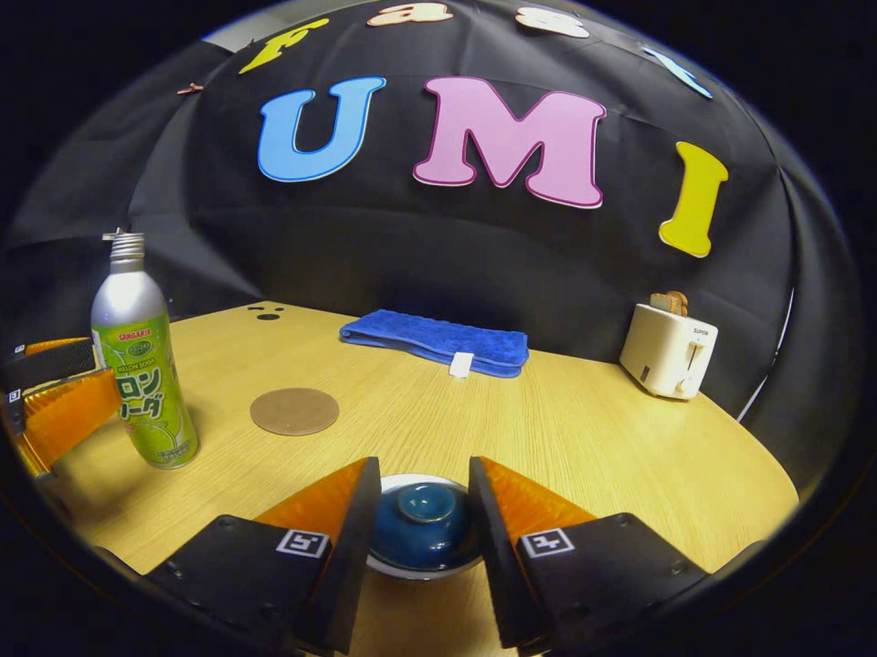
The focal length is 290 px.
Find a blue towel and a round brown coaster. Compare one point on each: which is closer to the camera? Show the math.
Blue towel: pixel (428, 338), depth ≈ 59.5 cm
Round brown coaster: pixel (295, 411), depth ≈ 29.3 cm
Comparison: 29.3 < 59.5
Closer to the camera: round brown coaster
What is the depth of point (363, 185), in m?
0.553
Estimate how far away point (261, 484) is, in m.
0.176
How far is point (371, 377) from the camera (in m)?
0.430
